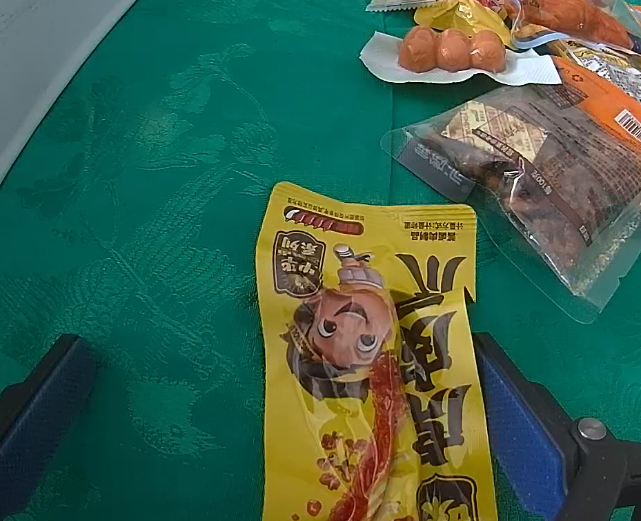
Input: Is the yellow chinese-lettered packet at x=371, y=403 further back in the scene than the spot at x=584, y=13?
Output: Nope.
